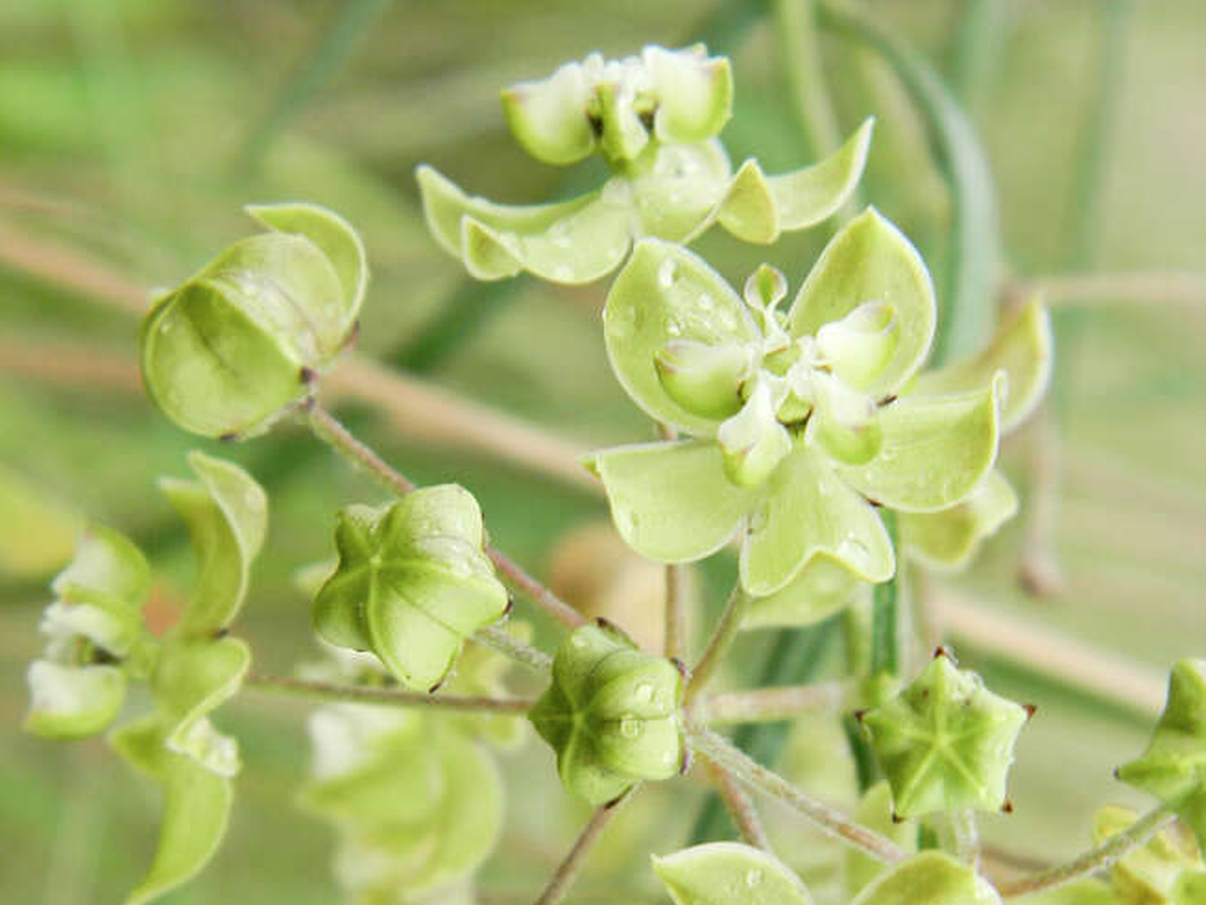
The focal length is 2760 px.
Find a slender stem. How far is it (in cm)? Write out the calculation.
Pixel: (405, 488)
Edge pixels: (298, 407), (578, 625)
Apparent span = sqrt((578 - 298)^2 + (625 - 407)^2) = 355 px
Actual span: about 1.0 cm
Depth = focal length * actual span / apparent span = 2760 * 1.0 / 355 = 7.8 cm
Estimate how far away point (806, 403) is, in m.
0.078
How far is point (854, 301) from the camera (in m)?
0.081
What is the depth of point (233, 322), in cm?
8.2
